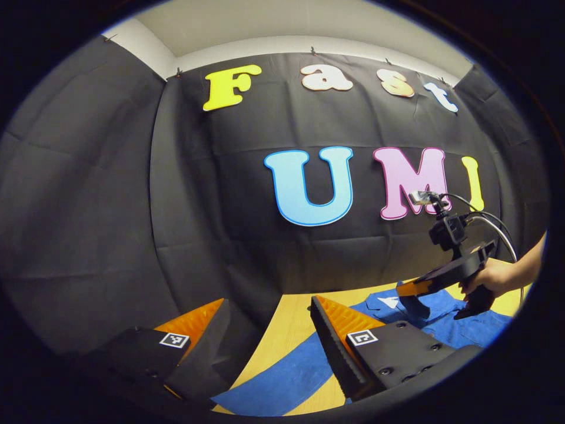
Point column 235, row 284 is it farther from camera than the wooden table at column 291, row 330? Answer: yes
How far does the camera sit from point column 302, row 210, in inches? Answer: I'd estimate 27.1 inches.
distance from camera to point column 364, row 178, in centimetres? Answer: Close to 65.1 centimetres.
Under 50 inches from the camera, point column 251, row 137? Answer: yes
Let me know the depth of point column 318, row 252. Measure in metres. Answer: 0.720 metres or so.
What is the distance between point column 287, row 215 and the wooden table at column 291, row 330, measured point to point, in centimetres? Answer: They're about 45.0 centimetres apart.
